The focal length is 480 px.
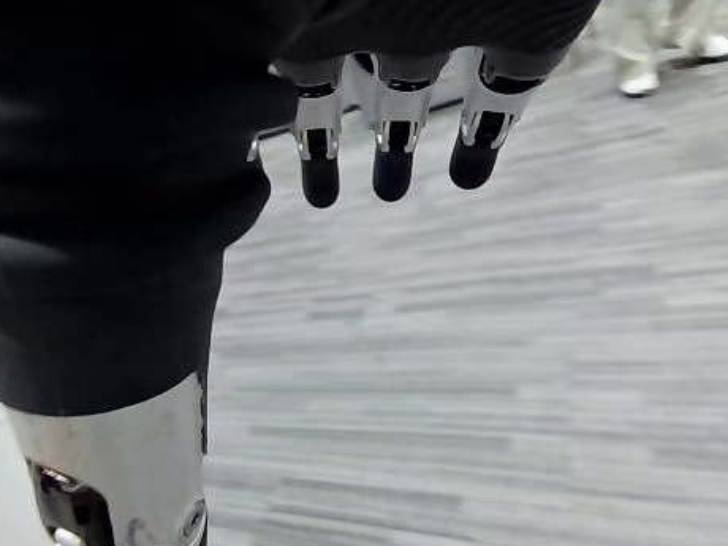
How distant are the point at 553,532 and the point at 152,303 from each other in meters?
0.80

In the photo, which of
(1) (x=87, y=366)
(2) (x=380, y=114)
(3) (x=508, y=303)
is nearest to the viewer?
(1) (x=87, y=366)

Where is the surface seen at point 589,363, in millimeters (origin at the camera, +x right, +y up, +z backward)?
(426, -172, -929)

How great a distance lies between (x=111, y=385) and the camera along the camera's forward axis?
0.06 m

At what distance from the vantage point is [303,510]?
2.898 ft

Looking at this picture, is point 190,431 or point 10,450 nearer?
point 190,431

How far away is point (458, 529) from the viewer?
751 millimetres

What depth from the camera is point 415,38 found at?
8.5 cm

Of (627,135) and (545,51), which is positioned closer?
(545,51)

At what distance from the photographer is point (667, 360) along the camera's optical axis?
878 millimetres

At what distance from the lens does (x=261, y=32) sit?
50 mm

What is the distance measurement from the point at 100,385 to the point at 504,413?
0.93 m

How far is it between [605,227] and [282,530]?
3.413 feet

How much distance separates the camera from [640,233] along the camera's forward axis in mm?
1182

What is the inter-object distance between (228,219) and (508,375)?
0.99 meters

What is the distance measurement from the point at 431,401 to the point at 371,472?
19.5 centimetres

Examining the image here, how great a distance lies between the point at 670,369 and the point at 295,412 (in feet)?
2.50

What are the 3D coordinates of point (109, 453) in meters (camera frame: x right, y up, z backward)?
(-0.037, -0.026, -0.066)

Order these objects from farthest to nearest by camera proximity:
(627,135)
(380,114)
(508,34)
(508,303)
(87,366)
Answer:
(627,135) → (508,303) → (380,114) → (508,34) → (87,366)

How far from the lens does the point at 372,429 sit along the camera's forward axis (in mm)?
989

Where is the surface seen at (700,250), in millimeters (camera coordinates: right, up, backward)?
(710, 46, -1064)

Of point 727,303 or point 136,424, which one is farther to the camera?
point 727,303

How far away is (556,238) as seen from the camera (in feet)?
4.27
